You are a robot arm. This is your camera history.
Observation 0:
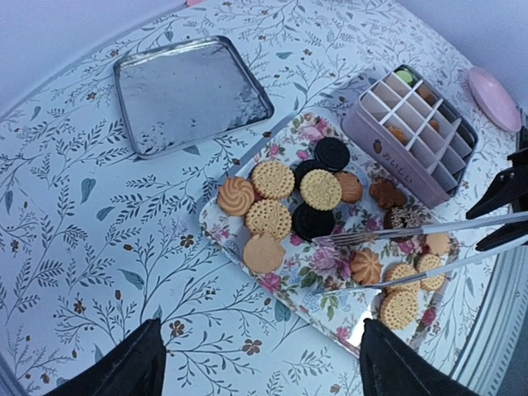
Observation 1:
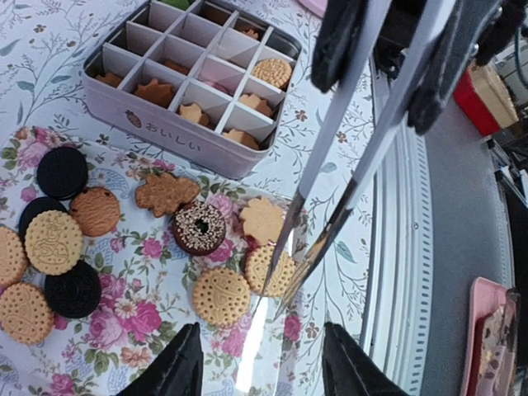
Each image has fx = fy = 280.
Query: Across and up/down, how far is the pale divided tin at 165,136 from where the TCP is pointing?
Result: The planar move that aligns the end effector with the pale divided tin at 165,136 is 8 centimetres left and 3 centimetres up.
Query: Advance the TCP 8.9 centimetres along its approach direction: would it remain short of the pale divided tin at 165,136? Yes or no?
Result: Yes
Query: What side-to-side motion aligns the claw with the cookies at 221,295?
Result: To be in line with the cookies at 221,295, the fingertips should slide 3 centimetres left.
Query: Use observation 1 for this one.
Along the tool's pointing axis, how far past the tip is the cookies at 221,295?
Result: Ignoring sideways offset, the cookies at 221,295 are ahead of the fingertips along the gripper's pointing direction by 10 centimetres.
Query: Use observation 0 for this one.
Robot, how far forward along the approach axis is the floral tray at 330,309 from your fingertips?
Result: Measured along the approach axis, the fingertips are short of the floral tray at 330,309 by 13 centimetres.
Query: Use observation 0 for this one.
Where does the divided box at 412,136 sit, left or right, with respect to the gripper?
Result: To line up with the divided box at 412,136, the gripper must shift right.
